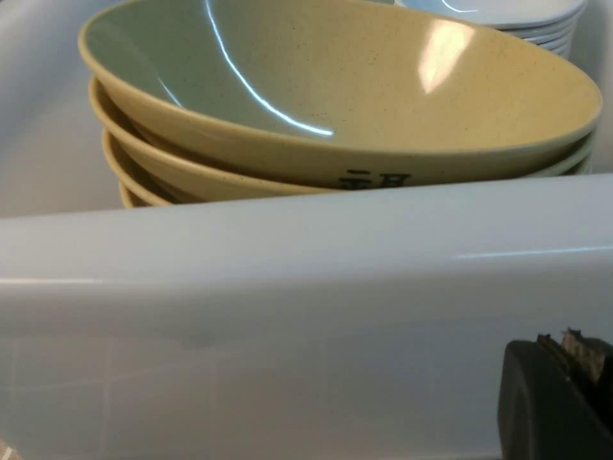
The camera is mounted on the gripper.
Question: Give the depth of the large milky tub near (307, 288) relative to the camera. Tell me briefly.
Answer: It's about 122 millimeters away.

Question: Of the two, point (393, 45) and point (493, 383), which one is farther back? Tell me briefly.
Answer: Farther: point (393, 45)

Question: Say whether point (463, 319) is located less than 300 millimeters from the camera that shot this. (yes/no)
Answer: Yes.

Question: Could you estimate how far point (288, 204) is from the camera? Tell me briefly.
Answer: I'd estimate 133 millimeters.

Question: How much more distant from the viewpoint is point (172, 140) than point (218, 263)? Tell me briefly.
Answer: Point (172, 140) sits 68 millimeters further back.

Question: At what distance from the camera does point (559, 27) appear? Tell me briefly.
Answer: Estimated at 378 millimeters.

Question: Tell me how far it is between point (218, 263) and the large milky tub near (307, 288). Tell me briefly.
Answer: It comes to 20 millimeters.

